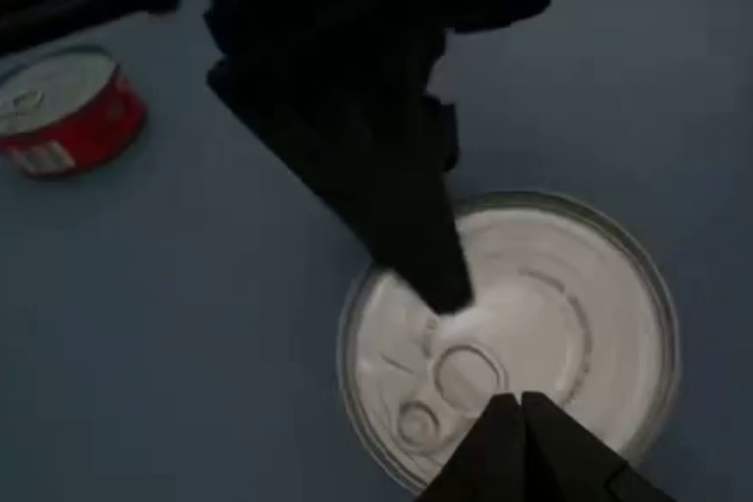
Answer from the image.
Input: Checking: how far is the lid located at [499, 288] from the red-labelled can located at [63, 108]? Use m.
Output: About 0.300 metres.
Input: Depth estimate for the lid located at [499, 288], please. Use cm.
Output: About 14.3 centimetres.
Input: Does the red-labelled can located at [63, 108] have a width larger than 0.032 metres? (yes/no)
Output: Yes.
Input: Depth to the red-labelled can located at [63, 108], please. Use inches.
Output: About 12.1 inches.
